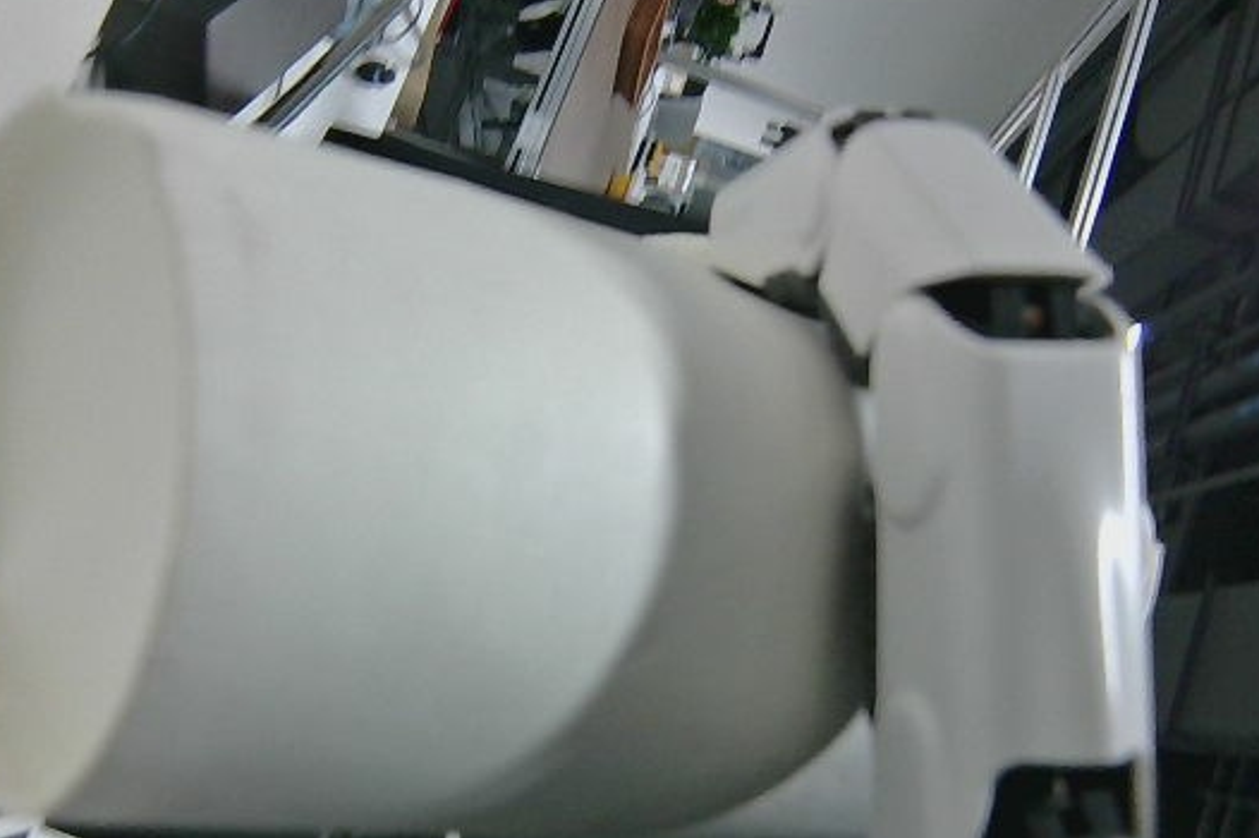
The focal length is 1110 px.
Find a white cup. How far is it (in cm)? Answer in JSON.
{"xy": [367, 494], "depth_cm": 8.9}
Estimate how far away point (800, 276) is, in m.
0.12
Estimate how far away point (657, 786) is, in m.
0.12
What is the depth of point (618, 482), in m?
0.10
